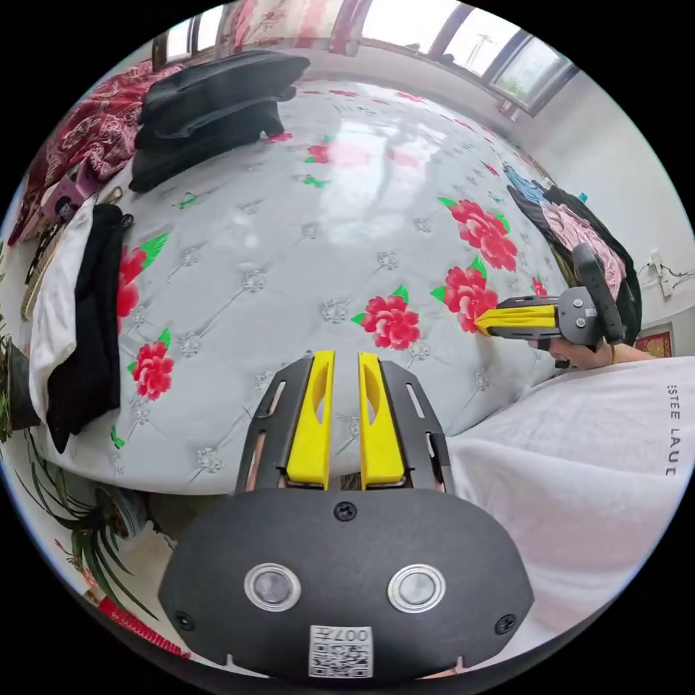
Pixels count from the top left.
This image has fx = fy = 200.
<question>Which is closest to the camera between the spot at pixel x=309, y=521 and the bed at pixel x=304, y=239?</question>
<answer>Pretty sure it's the spot at pixel x=309, y=521.</answer>
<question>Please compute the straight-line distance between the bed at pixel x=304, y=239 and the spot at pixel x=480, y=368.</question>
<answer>They're about 37.4 cm apart.</answer>
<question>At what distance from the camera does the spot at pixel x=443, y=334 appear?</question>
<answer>Approximately 31.7 cm.</answer>
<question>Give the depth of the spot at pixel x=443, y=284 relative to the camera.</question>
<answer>I'd say 33.7 cm.</answer>
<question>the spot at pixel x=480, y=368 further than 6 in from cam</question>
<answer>Yes</answer>
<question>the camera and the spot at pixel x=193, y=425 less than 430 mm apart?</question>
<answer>Yes</answer>
